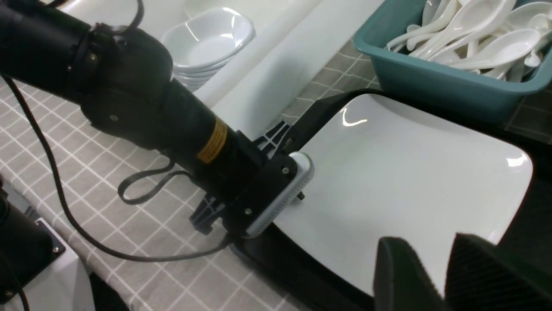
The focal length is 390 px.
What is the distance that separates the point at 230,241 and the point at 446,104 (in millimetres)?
317

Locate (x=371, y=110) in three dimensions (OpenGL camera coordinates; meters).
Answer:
(0.119, 0.070, -0.528)

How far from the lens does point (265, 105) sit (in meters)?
0.541

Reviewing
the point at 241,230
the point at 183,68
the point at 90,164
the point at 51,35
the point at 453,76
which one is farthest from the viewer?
the point at 90,164

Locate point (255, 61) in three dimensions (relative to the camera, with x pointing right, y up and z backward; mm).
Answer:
(-33, 118, -456)

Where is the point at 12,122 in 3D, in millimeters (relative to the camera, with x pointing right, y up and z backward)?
(-497, 74, -719)

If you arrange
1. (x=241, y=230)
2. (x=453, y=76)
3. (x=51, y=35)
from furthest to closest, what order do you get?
(x=453, y=76)
(x=241, y=230)
(x=51, y=35)

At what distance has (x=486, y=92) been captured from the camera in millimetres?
434

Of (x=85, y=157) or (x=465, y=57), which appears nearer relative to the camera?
(x=465, y=57)

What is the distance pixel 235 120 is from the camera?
19.67 inches

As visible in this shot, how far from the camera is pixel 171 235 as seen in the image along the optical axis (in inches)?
19.21

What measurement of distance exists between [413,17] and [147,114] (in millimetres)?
456

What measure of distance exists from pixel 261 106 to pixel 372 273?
26.1 centimetres

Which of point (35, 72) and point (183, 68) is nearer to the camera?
point (35, 72)

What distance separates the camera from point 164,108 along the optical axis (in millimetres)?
307

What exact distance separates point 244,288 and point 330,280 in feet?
0.308

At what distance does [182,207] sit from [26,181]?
285mm

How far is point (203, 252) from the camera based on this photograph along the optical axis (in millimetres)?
462

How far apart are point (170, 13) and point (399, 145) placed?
0.528 m

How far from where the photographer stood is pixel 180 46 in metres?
0.571

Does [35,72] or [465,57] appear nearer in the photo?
[35,72]

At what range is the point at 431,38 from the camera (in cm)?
54.4

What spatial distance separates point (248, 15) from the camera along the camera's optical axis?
744 mm
